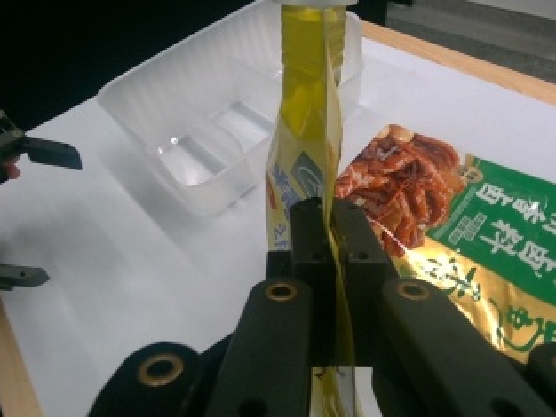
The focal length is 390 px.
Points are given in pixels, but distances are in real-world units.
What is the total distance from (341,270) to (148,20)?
119.7 cm

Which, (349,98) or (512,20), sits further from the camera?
(512,20)

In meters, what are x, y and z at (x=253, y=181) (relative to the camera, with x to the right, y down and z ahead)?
(-0.023, -0.025, 0.363)

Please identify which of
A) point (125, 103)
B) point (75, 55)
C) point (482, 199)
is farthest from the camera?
point (75, 55)

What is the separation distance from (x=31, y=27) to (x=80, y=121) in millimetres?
605

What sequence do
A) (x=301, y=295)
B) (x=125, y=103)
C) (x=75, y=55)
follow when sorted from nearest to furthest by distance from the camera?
(x=301, y=295), (x=125, y=103), (x=75, y=55)

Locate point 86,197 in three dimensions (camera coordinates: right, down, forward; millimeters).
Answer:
(-200, -11, 408)

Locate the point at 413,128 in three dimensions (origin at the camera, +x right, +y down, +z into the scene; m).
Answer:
(0.136, -0.080, 0.384)

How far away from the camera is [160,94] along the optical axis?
401 mm

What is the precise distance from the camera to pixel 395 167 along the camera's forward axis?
34.3 cm

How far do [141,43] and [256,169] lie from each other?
3.094 ft

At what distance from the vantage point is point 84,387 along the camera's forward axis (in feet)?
0.93

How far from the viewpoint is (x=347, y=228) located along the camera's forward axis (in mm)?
91

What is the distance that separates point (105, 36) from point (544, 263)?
111.7 cm

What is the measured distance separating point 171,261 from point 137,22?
0.96 meters

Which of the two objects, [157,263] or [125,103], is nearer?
[157,263]

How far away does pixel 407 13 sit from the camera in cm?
175.2

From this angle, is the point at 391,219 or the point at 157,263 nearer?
the point at 391,219

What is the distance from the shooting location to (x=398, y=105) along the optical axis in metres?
0.41

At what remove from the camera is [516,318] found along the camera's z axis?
0.811 ft

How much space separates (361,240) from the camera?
0.09m

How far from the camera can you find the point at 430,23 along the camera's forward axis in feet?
5.46

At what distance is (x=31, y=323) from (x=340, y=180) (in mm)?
291
